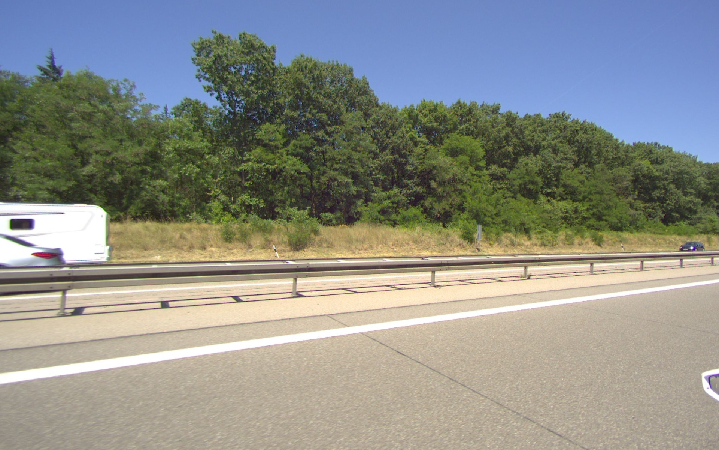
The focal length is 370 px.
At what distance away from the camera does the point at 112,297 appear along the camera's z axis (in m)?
7.68

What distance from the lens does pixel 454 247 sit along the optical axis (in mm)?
37537

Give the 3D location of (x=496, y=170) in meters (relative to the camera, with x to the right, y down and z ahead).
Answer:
(21.78, -8.90, 59.87)

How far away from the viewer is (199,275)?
22.3ft

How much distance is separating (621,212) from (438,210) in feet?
132

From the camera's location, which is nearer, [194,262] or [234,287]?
[194,262]

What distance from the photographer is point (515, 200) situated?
49.8 metres

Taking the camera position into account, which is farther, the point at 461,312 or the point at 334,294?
the point at 334,294

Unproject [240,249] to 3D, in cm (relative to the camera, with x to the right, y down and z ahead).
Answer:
(-892, 153, 2699)

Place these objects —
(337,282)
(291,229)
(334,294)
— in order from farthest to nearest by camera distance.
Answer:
(291,229) > (337,282) > (334,294)

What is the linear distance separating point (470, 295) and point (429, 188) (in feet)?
148

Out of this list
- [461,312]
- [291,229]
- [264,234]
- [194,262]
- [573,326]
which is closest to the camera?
[573,326]

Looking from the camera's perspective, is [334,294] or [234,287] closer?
[334,294]

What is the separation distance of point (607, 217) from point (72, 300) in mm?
77576

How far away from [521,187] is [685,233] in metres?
36.3

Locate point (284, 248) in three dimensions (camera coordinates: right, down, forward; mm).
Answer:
(-6066, 1507, 28718)

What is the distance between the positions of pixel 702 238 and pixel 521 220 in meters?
53.8

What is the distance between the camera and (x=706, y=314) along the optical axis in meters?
6.84

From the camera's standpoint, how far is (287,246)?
29057 mm

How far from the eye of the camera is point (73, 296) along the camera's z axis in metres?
7.93

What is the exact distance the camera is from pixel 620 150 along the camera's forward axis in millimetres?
77774

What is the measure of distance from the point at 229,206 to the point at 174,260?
37115 millimetres

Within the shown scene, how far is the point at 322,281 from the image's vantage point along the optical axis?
35.3 ft
